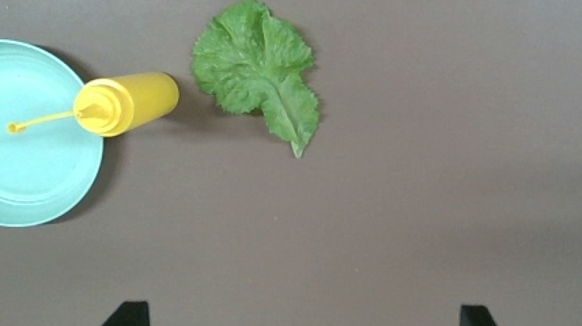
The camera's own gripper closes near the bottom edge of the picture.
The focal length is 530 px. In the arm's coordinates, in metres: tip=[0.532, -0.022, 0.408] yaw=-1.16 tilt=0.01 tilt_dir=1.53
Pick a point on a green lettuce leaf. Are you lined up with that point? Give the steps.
Green lettuce leaf: pixel (252, 56)
Going straight down, the gripper lands at: (333, 138)
Error right in the picture ≈ -0.082 m
Error up in the picture ≈ 0.089 m
Picture right, in the arm's axes = (cos(yaw), sin(yaw)) = (cos(-1.16), sin(-1.16)) = (0.399, -0.917)
Picture up, in the arm's axes = (-sin(yaw), cos(yaw)) = (0.917, 0.399)
Move = error right × picture right + error up × picture up = -0.082 × (0.399, -0.917) + 0.089 × (0.917, 0.399) = (0.049, 0.111) m
New position = tip + move = (0.532, -0.022) + (0.049, 0.111) = (0.581, 0.089) m
Distance to move = √(0.049² + 0.111²) = 0.121 m
Lined up (within 0.02 m)? 0.121 ≥ 0.02, so no
